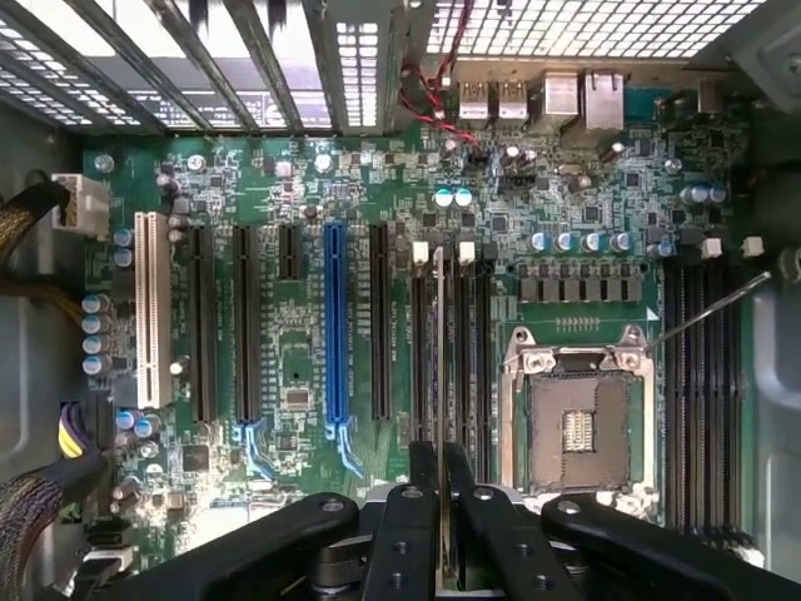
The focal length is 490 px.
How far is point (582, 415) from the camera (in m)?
0.238
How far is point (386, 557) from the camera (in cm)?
8.1
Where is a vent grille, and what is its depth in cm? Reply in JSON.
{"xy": [530, 28], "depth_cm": 17.6}
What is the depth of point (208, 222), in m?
0.229
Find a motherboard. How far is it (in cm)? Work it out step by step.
Pixel: (327, 303)
Edges: (88, 355), (674, 303)
Size in the image = sqrt((674 - 88)^2 + (355 - 303)^2) = 588 px
Physical size: about 27.7 cm
Distance = focal length * physical size / size in the image = 490 * 27.7 / 588 = 23.1 cm
